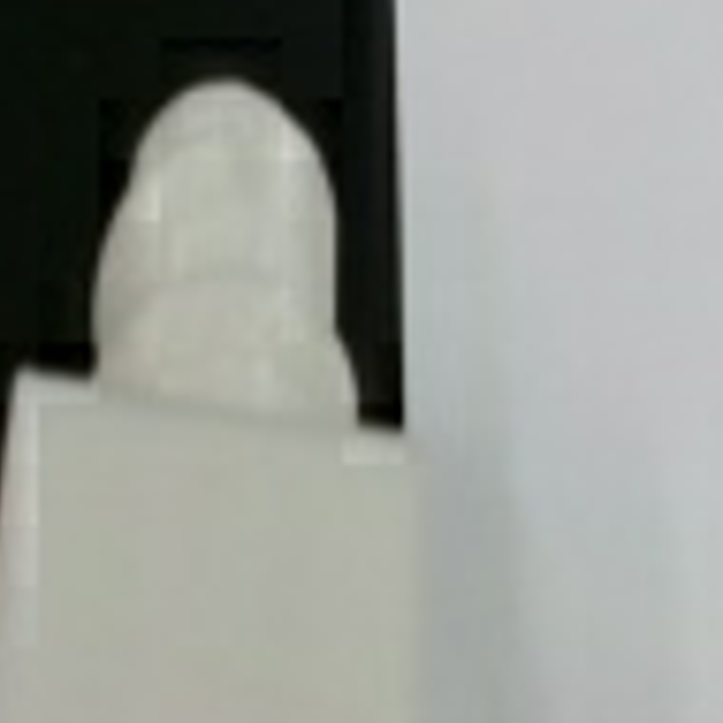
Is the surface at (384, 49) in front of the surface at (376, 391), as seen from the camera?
No.
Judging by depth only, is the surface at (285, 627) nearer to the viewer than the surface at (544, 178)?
Yes.
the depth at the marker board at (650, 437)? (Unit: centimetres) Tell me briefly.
Around 13.5 cm.
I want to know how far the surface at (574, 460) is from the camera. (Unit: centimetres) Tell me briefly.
The surface at (574, 460) sits about 13.2 cm away.
